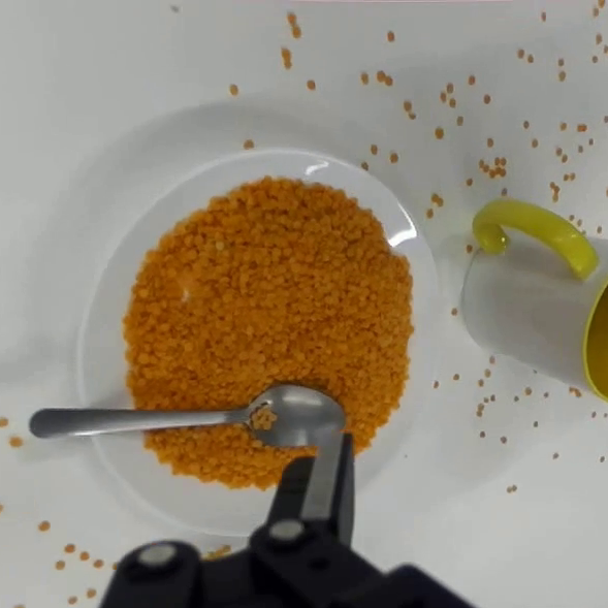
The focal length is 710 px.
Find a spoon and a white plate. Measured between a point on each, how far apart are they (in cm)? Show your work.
Spoon: at (292, 411), depth ≈ 35.1 cm
White plate: at (210, 509), depth ≈ 34.4 cm
Offset in the image plane ≈ 6.1 cm
Depth offset = 35.1 − 34.4 = 0.7 cm
Straight-line distance = √(offset in the image plane² + depth offset²) = √(6.1² + 0.7²) = 6.1 cm
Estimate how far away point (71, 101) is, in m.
0.272
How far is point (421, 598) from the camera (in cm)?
9.3
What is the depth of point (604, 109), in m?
0.438
